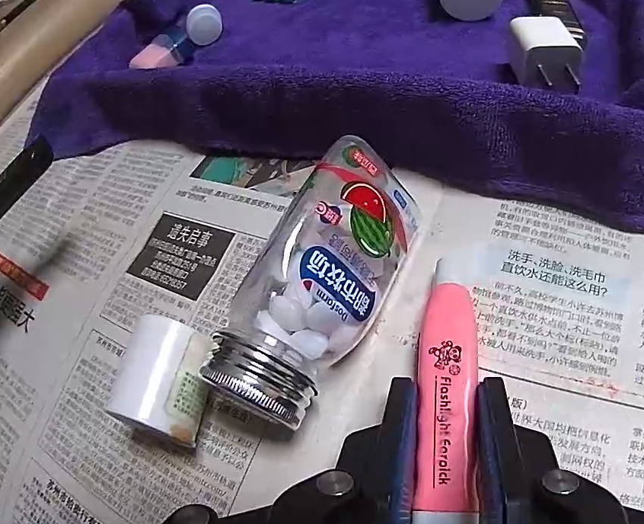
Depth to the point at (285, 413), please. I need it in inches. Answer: 4.4 in
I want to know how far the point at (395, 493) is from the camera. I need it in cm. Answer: 7.7 cm
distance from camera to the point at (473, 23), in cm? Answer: 22.2 cm
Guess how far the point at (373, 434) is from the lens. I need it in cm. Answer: 9.5 cm
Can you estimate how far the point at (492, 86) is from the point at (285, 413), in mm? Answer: 116 mm
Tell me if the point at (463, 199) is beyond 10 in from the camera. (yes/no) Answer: no
